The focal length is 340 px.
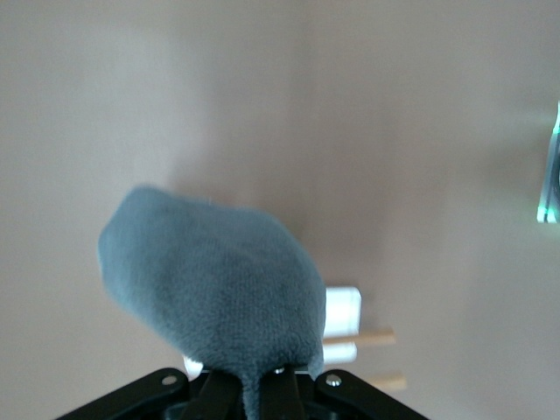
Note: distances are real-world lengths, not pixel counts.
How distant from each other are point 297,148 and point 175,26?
0.566 ft

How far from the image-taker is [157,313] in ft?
0.432

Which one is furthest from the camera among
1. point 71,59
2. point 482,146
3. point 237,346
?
point 482,146

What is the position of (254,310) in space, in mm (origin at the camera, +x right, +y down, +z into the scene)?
(-10, 35, 123)

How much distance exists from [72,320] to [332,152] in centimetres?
33.5

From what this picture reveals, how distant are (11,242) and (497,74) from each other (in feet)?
1.918

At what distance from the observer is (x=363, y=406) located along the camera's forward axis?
0.096 m

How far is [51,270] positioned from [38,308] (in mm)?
42

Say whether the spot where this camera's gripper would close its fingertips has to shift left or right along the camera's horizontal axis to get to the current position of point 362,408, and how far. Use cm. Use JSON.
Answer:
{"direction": "right", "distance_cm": 3.3}

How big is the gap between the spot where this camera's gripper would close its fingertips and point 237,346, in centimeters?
5.3

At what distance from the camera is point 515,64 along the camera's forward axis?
1.419 feet

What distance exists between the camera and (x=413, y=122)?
1.351ft

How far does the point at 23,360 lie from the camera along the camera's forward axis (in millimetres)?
345

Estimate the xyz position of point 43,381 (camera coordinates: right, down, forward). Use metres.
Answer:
(-0.251, 0.175, 0.352)

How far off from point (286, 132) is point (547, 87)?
365mm

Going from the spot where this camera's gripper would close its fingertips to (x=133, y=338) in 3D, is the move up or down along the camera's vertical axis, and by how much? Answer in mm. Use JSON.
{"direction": "down", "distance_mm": 73}

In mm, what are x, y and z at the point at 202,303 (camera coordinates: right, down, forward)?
(-30, 33, 125)

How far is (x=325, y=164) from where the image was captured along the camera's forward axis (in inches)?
15.47

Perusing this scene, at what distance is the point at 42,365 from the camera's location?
0.350 m

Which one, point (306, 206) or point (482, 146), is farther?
point (482, 146)

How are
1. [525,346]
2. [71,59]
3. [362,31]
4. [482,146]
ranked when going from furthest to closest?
[525,346]
[482,146]
[362,31]
[71,59]

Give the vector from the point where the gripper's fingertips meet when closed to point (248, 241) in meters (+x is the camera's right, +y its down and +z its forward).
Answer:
(-0.006, -0.049, -0.008)

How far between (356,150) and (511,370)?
0.411 m

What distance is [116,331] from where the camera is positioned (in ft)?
1.187

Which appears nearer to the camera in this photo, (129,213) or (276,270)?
(276,270)

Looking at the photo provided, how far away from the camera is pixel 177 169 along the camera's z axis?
35.3cm

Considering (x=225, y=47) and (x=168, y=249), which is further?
(x=225, y=47)
